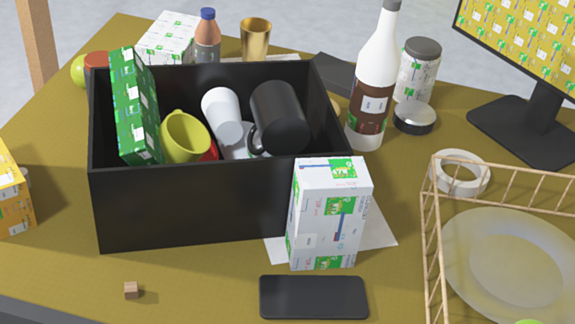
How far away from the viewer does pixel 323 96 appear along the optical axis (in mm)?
1044

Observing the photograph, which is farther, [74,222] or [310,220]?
[74,222]

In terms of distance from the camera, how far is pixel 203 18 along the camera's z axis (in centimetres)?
123.7

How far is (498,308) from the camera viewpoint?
938 millimetres

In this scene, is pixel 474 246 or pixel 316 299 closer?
pixel 316 299

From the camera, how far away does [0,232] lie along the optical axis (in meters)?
0.952

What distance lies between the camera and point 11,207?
93.7cm

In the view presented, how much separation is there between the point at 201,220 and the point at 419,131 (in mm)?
510

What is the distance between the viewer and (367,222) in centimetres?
106.2

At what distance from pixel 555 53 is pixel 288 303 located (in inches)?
27.65

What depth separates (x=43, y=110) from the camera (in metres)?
1.209

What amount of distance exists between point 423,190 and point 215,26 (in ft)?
1.705

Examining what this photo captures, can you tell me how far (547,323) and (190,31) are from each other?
903 mm

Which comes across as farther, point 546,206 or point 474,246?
point 546,206

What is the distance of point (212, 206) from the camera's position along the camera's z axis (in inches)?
36.97

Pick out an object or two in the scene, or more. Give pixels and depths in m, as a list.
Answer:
- jar [418,69]: 1.261 m
- box [169,40]: 1.326 m

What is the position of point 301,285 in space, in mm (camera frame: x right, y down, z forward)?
(22, 185, 940)

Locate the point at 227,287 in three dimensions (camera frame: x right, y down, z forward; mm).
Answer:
(-90, 187, 934)
